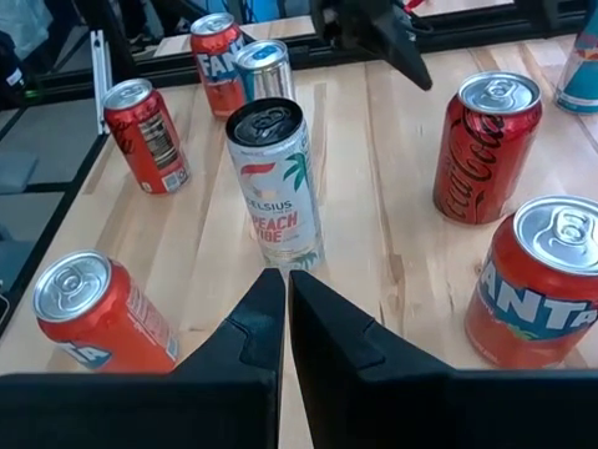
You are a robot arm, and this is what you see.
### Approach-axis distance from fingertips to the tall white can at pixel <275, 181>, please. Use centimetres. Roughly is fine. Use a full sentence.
Along the gripper's pointing direction, the tall white can at pixel <275, 181> lies ahead of the fingertips by 18 centimetres.

